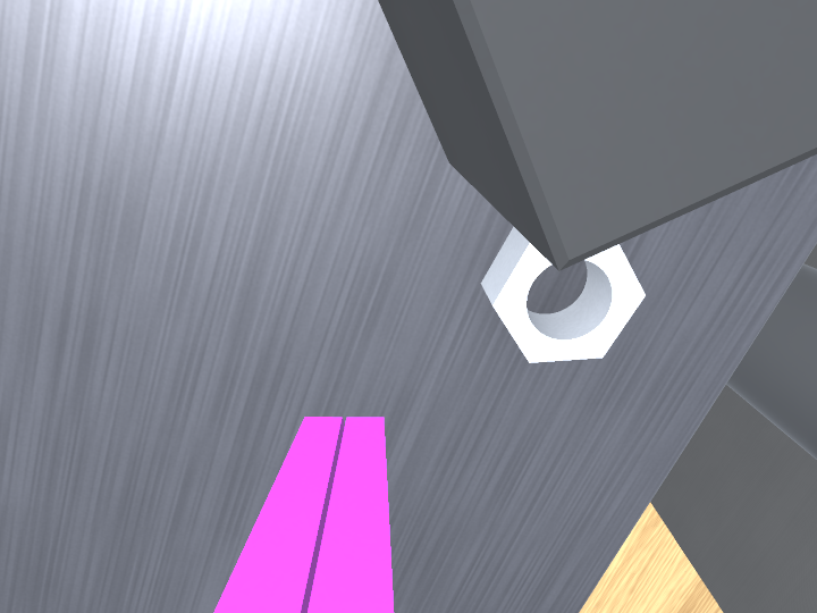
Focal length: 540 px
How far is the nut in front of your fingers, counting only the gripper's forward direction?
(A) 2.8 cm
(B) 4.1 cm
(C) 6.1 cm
A

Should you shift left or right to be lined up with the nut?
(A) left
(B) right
B

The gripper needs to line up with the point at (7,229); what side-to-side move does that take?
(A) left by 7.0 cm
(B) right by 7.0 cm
A

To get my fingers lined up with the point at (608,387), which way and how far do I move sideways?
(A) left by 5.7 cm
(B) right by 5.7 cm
B

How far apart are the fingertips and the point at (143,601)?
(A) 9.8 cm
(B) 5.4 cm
A

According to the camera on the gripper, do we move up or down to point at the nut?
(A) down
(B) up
B

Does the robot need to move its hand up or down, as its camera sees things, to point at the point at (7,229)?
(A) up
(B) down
A

